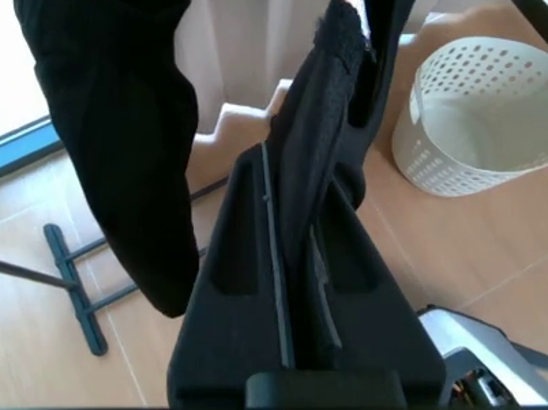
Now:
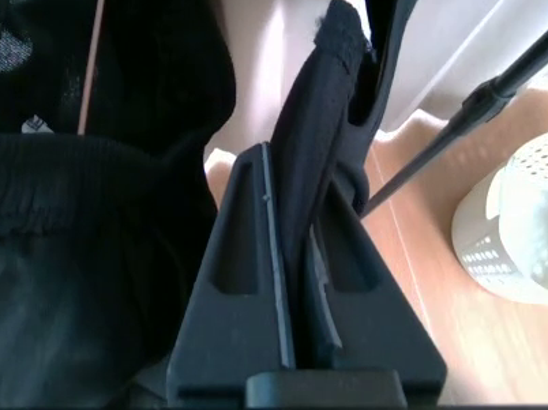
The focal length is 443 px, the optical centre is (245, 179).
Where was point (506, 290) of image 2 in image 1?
[446, 187]
